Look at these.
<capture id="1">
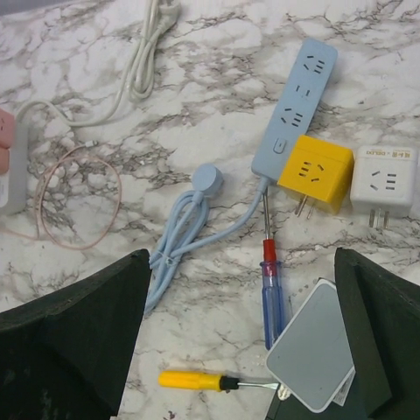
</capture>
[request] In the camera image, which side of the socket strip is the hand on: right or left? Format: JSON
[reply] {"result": "left"}
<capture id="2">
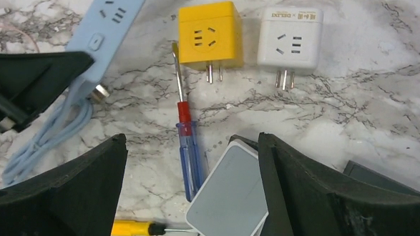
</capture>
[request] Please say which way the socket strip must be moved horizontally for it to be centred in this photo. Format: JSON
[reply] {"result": "right"}
